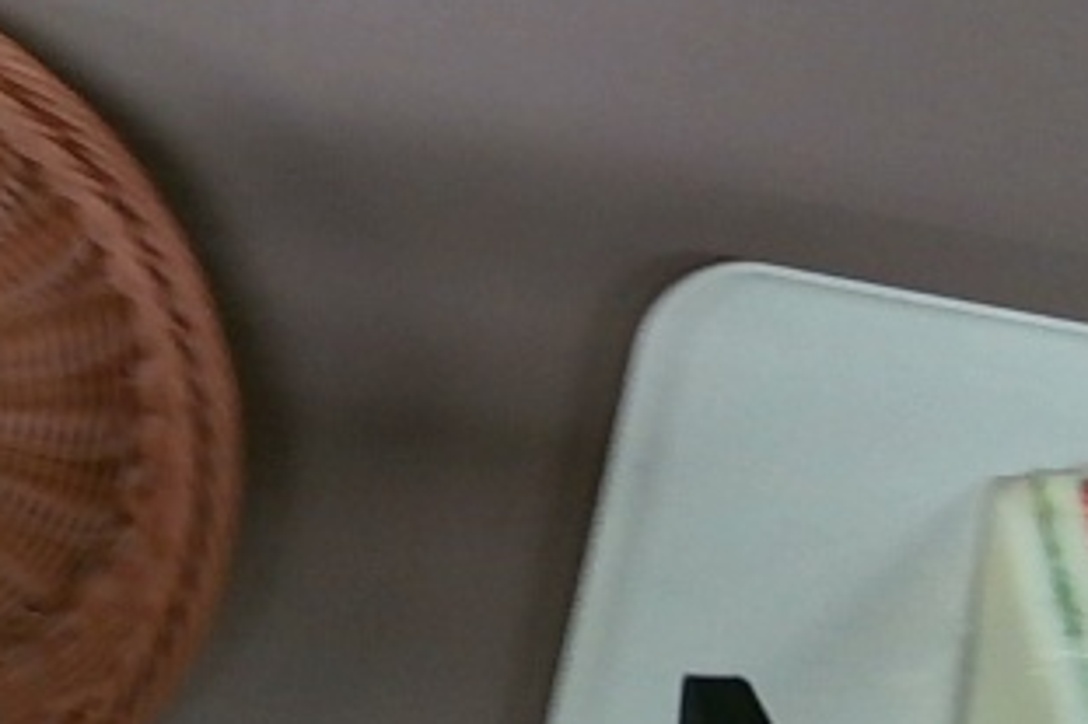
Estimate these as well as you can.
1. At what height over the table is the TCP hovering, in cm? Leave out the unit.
27.8
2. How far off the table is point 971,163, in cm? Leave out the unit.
0.0
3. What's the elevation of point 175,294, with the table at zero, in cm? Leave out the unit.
5.8
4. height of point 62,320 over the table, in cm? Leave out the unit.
1.5
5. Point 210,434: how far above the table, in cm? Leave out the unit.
5.4
